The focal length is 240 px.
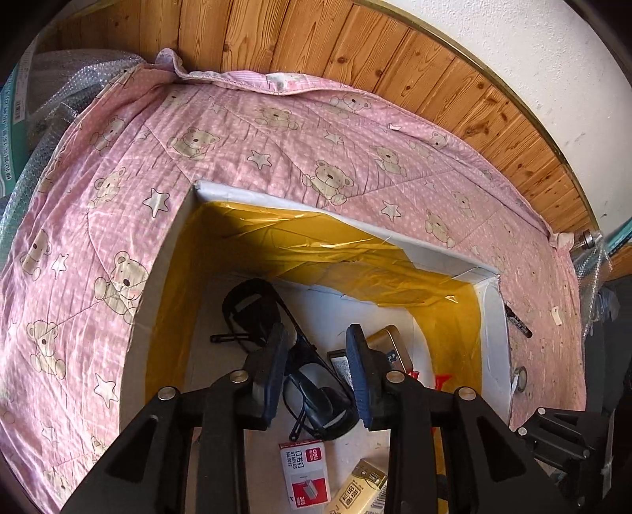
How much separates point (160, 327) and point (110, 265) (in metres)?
0.13

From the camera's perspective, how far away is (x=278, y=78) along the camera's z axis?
0.991ft

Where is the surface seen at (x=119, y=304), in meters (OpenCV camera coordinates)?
(-0.174, 0.032, 0.161)

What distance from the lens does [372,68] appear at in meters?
0.29

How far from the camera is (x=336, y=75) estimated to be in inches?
12.24

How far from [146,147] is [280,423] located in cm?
32.7

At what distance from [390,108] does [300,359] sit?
41.0 cm

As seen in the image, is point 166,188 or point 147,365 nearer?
point 147,365

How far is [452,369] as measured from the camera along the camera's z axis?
0.586ft

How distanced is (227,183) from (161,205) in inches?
2.81

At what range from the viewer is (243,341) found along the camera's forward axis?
0.603 ft

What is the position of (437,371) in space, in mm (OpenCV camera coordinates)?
(116, 98, 196)

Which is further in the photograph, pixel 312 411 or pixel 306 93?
pixel 306 93

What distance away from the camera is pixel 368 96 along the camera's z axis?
0.32 metres

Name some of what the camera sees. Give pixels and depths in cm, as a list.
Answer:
- red-and-white staple box (304,469): 14.9 cm

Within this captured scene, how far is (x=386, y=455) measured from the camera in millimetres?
183

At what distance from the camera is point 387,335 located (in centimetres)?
18.4

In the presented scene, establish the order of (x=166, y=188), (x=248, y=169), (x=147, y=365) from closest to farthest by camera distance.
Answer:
1. (x=147, y=365)
2. (x=166, y=188)
3. (x=248, y=169)
